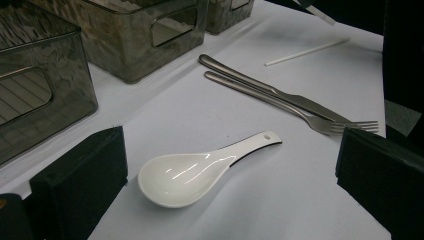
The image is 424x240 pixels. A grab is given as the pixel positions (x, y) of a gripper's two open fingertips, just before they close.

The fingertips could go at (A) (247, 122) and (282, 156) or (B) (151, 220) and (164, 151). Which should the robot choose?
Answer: B

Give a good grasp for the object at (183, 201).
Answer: [[208, 144], [235, 188]]

